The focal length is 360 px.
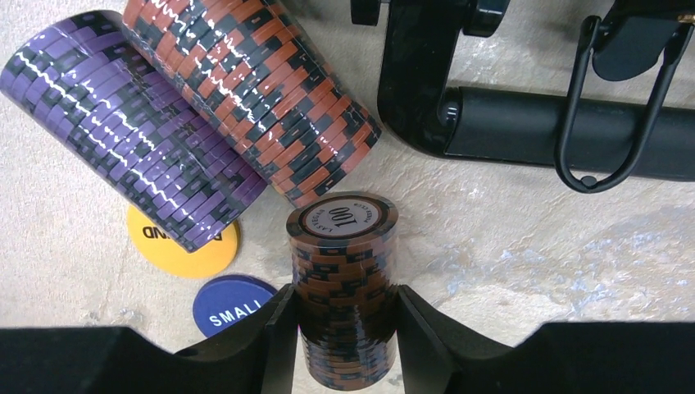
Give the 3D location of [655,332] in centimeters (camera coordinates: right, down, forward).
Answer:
(2.9, 1.3, 3.4)

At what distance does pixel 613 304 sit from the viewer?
16.5cm

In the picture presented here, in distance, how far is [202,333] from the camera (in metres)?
0.182

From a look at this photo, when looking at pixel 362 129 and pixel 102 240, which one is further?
pixel 102 240

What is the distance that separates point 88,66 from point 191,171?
0.121ft

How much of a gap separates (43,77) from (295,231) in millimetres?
78

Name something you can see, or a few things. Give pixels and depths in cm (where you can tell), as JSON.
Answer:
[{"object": "yellow button", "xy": [176, 250]}, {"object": "blue button", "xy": [224, 304], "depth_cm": 17.0}]

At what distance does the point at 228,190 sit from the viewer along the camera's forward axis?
0.356 feet

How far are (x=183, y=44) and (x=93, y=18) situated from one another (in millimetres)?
33

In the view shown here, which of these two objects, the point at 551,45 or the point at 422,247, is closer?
the point at 551,45

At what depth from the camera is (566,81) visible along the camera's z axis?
0.404ft

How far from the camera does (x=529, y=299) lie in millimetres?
165

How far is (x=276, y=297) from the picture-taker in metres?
0.118

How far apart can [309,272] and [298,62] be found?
0.063m

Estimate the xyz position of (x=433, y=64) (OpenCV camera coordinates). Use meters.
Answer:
(0.020, -0.035, 0.092)

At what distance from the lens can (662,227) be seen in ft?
0.480

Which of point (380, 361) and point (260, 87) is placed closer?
point (260, 87)

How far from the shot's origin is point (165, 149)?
101 millimetres
